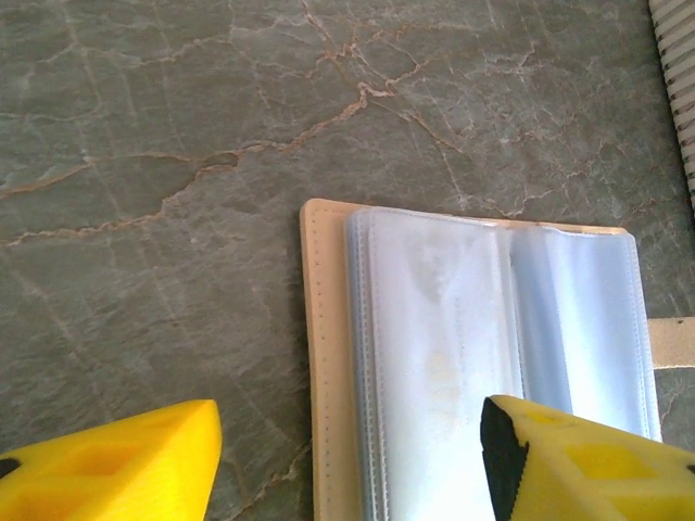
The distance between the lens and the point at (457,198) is 15.8 centimetres.
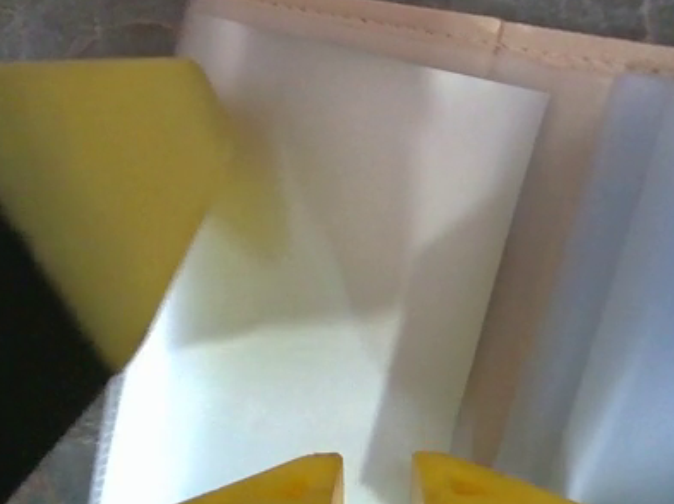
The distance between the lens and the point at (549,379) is 9.4 centimetres.
